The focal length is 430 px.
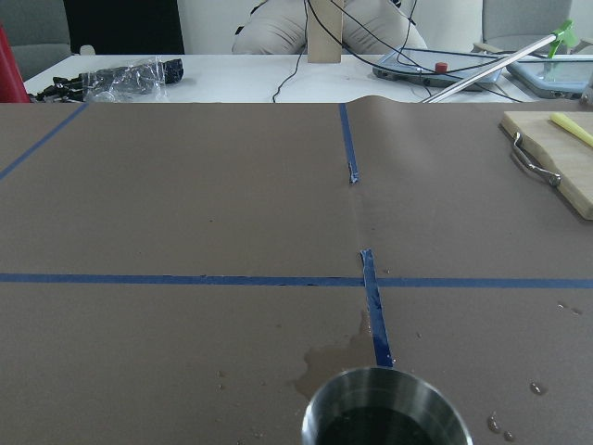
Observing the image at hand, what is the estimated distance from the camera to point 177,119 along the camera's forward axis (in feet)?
2.03

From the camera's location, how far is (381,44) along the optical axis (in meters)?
1.40

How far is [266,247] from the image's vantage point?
0.38 m

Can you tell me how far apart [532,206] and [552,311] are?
148 millimetres

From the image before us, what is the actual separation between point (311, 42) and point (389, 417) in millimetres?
1172

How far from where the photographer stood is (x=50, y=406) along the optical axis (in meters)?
0.26

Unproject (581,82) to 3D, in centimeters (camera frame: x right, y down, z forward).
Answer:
(64.3, -32.1, 96.8)

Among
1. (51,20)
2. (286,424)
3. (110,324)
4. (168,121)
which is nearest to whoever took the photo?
(286,424)

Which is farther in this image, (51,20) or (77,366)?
(51,20)

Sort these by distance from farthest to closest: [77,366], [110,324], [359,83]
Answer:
[359,83] > [110,324] > [77,366]

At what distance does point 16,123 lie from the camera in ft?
2.01

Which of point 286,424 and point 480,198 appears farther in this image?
point 480,198

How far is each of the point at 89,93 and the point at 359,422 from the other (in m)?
0.89

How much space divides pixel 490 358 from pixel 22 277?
362 mm

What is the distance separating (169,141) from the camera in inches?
22.01

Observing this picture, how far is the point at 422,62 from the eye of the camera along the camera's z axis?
1094 mm

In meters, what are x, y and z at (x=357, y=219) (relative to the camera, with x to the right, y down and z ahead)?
(0.058, -0.005, 0.414)

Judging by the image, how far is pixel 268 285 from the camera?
0.34 meters

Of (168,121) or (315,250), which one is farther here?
(168,121)

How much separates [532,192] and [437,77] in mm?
644

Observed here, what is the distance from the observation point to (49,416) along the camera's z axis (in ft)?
0.83

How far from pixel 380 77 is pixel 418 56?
0.445 ft

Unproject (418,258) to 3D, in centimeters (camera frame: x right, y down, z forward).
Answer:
(10.3, 2.8, 36.6)
